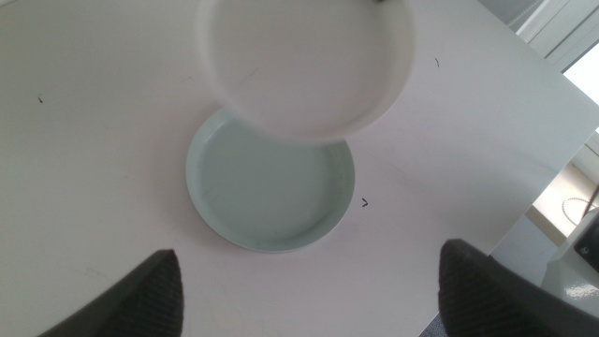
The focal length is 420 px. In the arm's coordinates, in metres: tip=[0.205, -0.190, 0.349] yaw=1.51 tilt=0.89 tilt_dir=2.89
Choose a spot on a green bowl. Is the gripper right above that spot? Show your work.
Green bowl: pixel (271, 187)
Going straight down, the gripper lands: below the picture
Offset right in the picture: about 0.035 m
Offset up in the picture: about 0.186 m
Picture right, in the arm's axes = (cos(yaw), sin(yaw)) = (cos(1.51), sin(1.51)) = (0.061, 0.998)
Picture up, in the arm's axes = (-sin(yaw), cos(yaw)) = (-0.998, 0.061)
Move = offset right * picture right + offset up * picture up = 0.035 * (0.061, 0.998) + 0.186 * (-0.998, 0.061) = (-0.183, 0.046) m
New position = tip + move = (0.205, -0.190) + (-0.183, 0.046) = (0.022, -0.144) m
Length of the move = sqrt((-0.183)^2 + 0.046^2) = 0.189 m
Lined up (within 0.02 m)? 0.189 >= 0.02, so no
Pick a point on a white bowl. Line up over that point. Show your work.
White bowl: pixel (304, 65)
Going straight down, the gripper lands: below the picture
Offset right in the picture: about 0.039 m
Offset up in the picture: about 0.229 m
Picture right, in the arm's axes = (cos(yaw), sin(yaw)) = (cos(1.51), sin(1.51)) = (0.061, 0.998)
Picture up, in the arm's axes = (-sin(yaw), cos(yaw)) = (-0.998, 0.061)
Move = offset right * picture right + offset up * picture up = 0.039 * (0.061, 0.998) + 0.229 * (-0.998, 0.061) = (-0.226, 0.053) m
New position = tip + move = (0.205, -0.190) + (-0.226, 0.053) = (-0.021, -0.137) m
Length of the move = sqrt((-0.226)^2 + 0.053^2) = 0.232 m
Lined up to begin with (within 0.02 m)? 0.232 >= 0.02, so no
